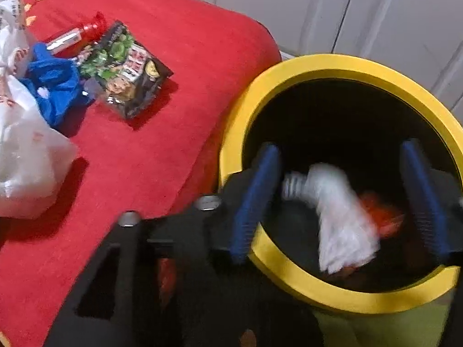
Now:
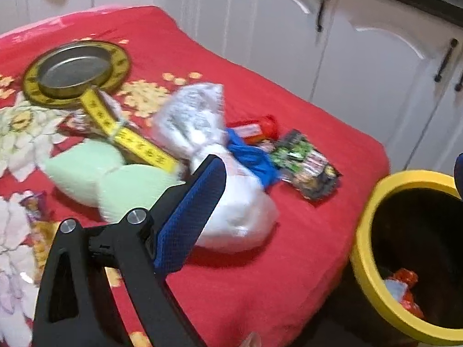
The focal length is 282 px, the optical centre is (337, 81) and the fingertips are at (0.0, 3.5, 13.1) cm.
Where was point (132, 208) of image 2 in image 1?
out of view
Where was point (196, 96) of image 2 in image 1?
out of view
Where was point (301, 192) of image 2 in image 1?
[114, 109]
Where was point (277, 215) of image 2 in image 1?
[76, 150]
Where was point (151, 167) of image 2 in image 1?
out of view
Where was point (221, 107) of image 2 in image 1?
[20, 18]
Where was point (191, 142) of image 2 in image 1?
out of view
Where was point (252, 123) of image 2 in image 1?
[74, 28]
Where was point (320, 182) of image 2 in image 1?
[139, 89]
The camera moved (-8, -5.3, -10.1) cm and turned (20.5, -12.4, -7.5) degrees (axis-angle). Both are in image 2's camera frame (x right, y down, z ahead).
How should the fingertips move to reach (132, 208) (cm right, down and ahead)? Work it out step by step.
Match in image 1: out of view, so can't triangulate
Depth ~ 14.1 cm
Right of the camera ~ -14.1 cm
Down from the camera ~ 8.8 cm
From the fingertips = (right, down, depth) - fingertips = (-14.1, 8.8, 14.1) - (0.0, 3.5, 13.1) = (-14.1, 5.3, 1.0) cm
Would the fingertips close on that exact spot? no
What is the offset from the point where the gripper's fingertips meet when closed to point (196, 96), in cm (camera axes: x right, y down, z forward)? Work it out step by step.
Match in image 1: out of view, so can't triangulate
Depth ~ 23.3 cm
Right of the camera ~ -12.7 cm
Down from the camera ~ 1.3 cm
From the fingertips = (right, down, depth) - fingertips = (-12.7, 1.3, 23.3) - (0.0, 3.5, 13.1) = (-12.7, -2.2, 10.2) cm
Would the fingertips close on that exact spot? no
